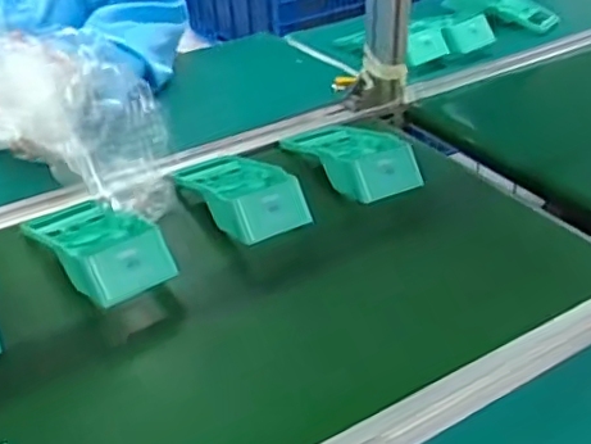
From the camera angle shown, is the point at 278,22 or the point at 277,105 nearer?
the point at 277,105

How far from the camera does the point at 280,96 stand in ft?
4.03

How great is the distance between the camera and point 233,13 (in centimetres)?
239.7

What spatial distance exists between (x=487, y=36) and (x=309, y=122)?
46.2 centimetres

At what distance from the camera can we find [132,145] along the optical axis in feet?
2.52

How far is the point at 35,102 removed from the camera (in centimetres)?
76.2

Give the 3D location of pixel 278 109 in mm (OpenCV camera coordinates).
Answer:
(-29, -192, 1234)

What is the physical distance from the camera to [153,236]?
672 millimetres

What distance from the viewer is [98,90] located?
0.75 metres

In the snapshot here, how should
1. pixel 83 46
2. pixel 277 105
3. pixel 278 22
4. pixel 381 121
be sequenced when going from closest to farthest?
pixel 83 46, pixel 381 121, pixel 277 105, pixel 278 22

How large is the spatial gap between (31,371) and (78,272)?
0.316ft

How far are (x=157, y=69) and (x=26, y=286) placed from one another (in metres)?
0.45

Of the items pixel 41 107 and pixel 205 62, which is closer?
pixel 41 107

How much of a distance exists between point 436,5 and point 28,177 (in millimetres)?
810

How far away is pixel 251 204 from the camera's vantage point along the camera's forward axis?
0.70 meters

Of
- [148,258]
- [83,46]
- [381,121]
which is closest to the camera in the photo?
[148,258]

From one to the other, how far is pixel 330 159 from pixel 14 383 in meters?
0.40

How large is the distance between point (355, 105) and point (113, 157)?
377mm

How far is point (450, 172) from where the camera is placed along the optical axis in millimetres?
799

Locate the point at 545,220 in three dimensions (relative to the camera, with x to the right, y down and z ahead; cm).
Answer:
(26.5, -0.2, 77.3)

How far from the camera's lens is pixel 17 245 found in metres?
0.74

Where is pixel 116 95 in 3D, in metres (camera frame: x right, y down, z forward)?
(-0.190, -0.134, 0.760)

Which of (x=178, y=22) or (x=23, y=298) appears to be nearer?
(x=23, y=298)
